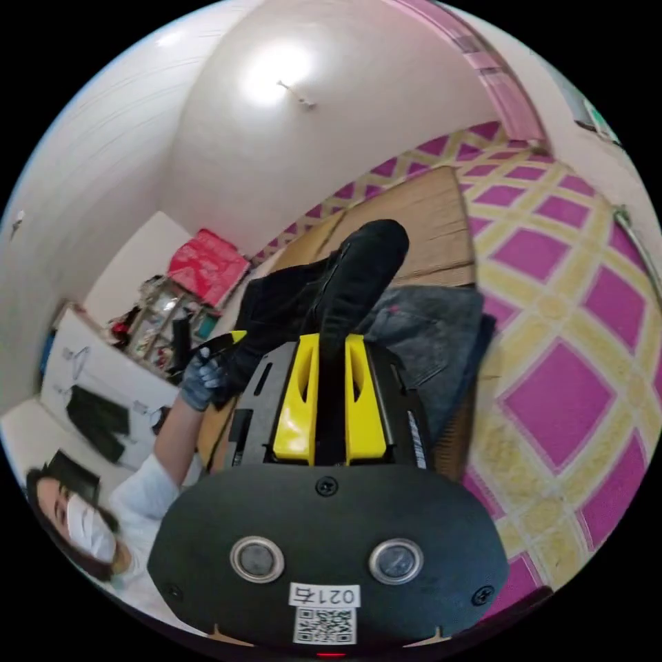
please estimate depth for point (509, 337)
around 11.4 inches

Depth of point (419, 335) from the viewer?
around 13.2 inches

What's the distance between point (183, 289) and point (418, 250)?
around 121.0 inches

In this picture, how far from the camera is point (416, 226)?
around 27.4 inches

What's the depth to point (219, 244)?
around 95.9 inches

